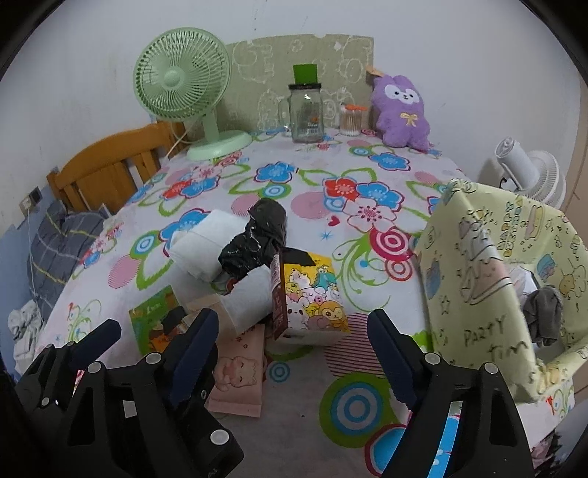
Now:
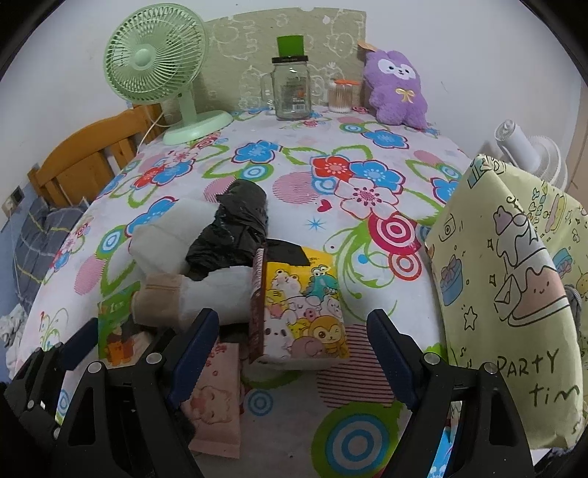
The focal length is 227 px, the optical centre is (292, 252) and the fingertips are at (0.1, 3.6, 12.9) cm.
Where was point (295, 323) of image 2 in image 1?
[308, 306]
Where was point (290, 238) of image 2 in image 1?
[303, 246]
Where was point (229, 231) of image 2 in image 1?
[257, 240]
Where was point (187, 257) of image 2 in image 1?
[219, 257]
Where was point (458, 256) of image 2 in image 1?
[437, 258]
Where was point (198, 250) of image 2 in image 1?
[230, 253]
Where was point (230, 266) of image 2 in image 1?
[257, 266]
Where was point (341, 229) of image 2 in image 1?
[347, 240]
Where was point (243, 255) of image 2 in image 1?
[266, 260]
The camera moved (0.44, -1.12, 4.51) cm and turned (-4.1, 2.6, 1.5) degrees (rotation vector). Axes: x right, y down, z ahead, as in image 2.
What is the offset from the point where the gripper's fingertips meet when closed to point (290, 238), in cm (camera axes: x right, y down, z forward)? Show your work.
In image 1: (303, 246)
Lens distortion: small
With the camera's turn undone = (303, 246) rotated by (4.1, -2.6, -1.5) degrees = (292, 230)
Disparity in y = 230 − 238 = -8 px, too small to triangulate
Depth ≈ 19.3 cm
Right of the camera = (x − centre x) × depth ÷ focal length = (290 − 292) × 19.3 ÷ 227 = -0.2 cm
Down from the camera = (y − centre y) × depth ÷ focal length = (238 − 252) × 19.3 ÷ 227 = -1.2 cm
Offset = (right, down, depth) − fingertips = (-0.2, -1.2, 19.3) − (0.1, 3.6, 12.9) = (-0.3, -4.8, 6.4) cm
Between the fingers? no
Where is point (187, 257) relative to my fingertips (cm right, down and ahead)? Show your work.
In image 1: (219, 257)
Lens distortion: too large to triangulate
Depth ≈ 15.0 cm
Right of the camera ≈ -7.5 cm
Down from the camera ≈ 0.4 cm
Offset = (right, down, depth) − fingertips = (-7.5, 0.4, 15.0) − (0.1, 3.6, 12.9) = (-7.6, -3.2, 2.1) cm
Between the fingers? no
